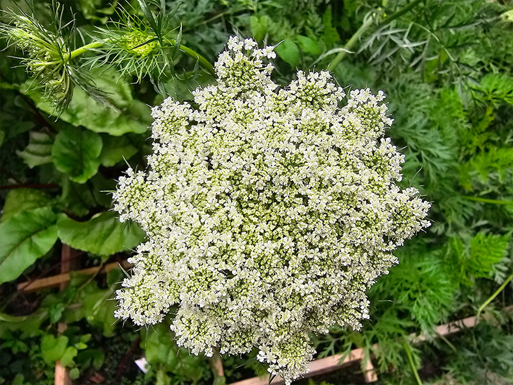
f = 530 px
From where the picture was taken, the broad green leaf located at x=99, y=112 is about 0.355 m away.
